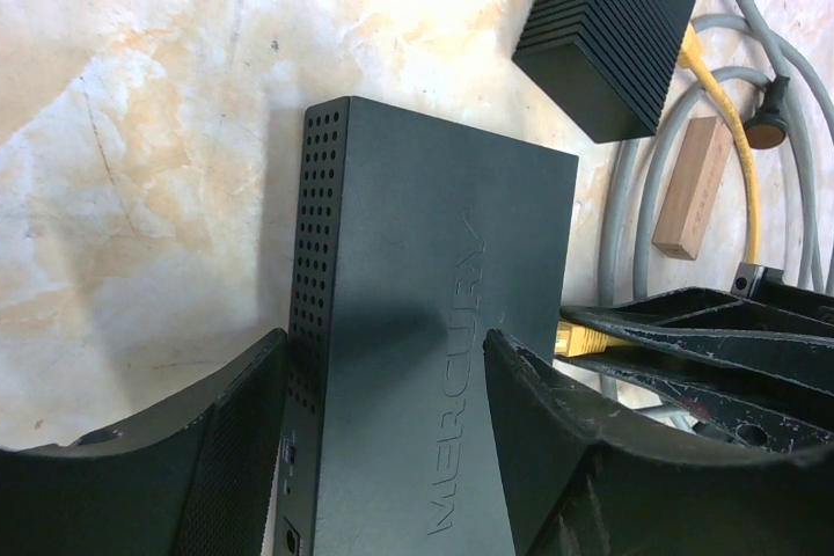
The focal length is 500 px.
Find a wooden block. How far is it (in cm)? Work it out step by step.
Pixel: (707, 145)
Opposite edges: (671, 256), (716, 117)
Size in the image = sqrt((716 - 671)^2 + (256 - 117)^2) = 146 px
True size ≈ 7.8 cm
Distance from the camera = focal length * true size / size in the image = 500 * 7.8 / 146 = 26.7 cm
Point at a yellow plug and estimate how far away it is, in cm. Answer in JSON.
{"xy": [580, 341], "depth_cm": 21.4}
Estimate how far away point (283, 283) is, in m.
0.151
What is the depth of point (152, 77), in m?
0.123
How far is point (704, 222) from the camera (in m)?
0.271
